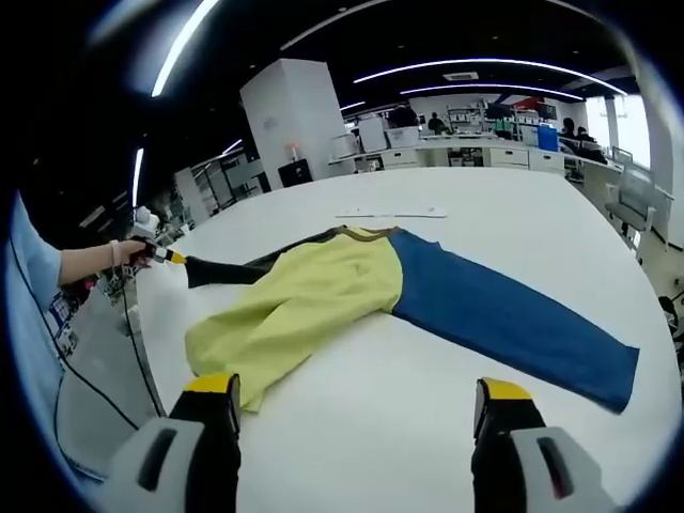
Input: does the spot at pixel (485, 356) sit closer to the lens than the garment seen at (354, 294) does
Output: yep
Input: Estimate depth: the spot at pixel (348, 206). [cm]
Output: 64.8 cm, roughly.
Input: Give the 3D distance separating the garment seen at (354, 294) and the spot at pixel (348, 206). [cm]
Output: Straight line: 42.9 cm.
Input: What's farther from the viewpoint: the spot at pixel (435, 441) or the spot at pixel (247, 354)?
Output: The spot at pixel (247, 354), I'd say.
Input: What's the distance from my viewpoint to the spot at pixel (535, 264) (cm)?
Output: Approximately 24.5 cm.
